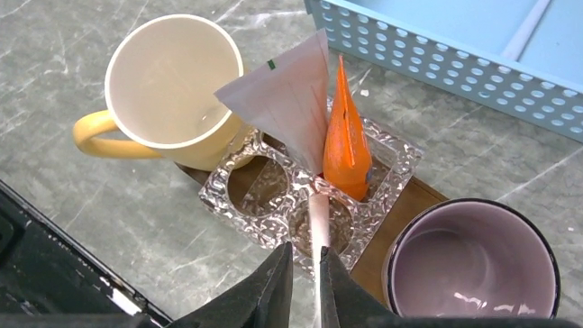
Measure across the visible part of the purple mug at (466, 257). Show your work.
Actual size ≈ 8.6 cm
Opposite edges: (387, 257), (554, 257)
Apparent size = 554 − 387 = 167 px
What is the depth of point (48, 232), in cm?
35.1
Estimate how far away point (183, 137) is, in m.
0.287
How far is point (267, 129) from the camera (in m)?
0.181
